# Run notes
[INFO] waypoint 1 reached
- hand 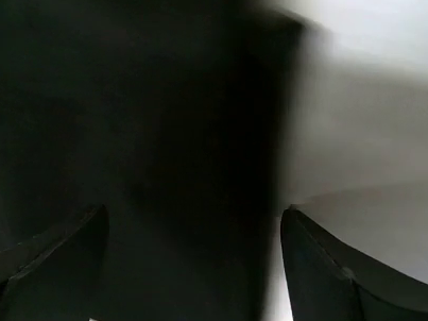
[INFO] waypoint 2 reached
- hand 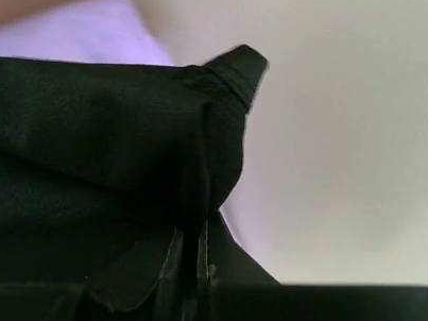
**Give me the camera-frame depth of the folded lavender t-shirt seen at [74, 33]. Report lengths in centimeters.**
28.8 cm

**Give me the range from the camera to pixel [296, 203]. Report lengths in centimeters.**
28.7 cm

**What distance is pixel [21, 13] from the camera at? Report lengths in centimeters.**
28.3 cm

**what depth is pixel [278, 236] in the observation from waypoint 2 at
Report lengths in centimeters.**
30.8 cm

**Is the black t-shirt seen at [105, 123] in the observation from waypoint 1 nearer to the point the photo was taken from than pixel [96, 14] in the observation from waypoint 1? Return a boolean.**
false

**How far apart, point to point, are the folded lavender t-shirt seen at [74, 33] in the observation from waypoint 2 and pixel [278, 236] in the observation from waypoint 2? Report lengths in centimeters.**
20.5 cm

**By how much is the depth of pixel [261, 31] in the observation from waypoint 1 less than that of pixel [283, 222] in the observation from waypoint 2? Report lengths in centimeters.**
18.7 cm

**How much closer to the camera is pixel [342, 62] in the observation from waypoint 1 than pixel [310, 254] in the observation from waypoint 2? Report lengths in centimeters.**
18.8 cm

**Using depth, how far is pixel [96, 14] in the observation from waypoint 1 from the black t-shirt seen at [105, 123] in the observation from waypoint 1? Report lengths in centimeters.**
4.4 cm

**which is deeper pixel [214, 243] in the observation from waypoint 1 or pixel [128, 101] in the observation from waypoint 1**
pixel [214, 243] in the observation from waypoint 1

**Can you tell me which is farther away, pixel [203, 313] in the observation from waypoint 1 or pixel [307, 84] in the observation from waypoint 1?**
pixel [203, 313] in the observation from waypoint 1

